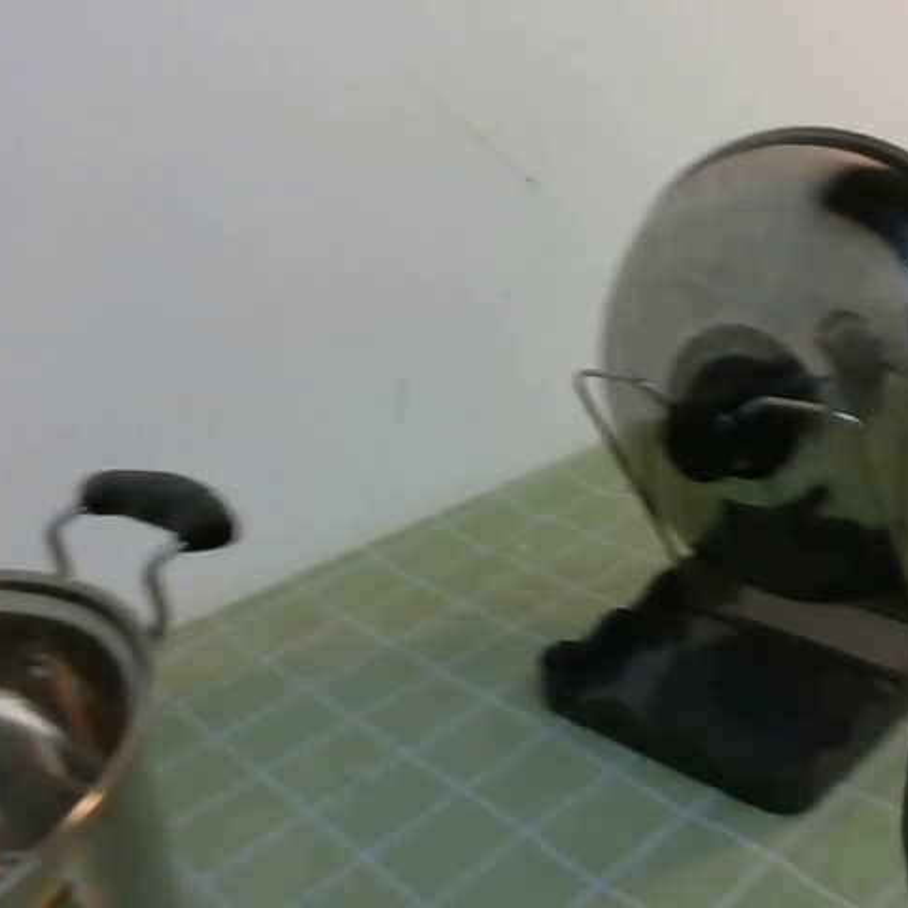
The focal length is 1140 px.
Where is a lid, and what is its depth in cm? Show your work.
Location: (810, 265)
Edge pixels: (776, 133), (875, 593)
Size in the image = √((875 - 776)² + (593 - 133)²) = 471 px
Actual size ≈ 19.7 cm
Distance from the camera = focal length × actual size / size in the image = 1140 × 19.7 / 471 = 47.7 cm
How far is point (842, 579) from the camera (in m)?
0.495
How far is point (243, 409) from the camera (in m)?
0.627
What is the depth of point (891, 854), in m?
0.423
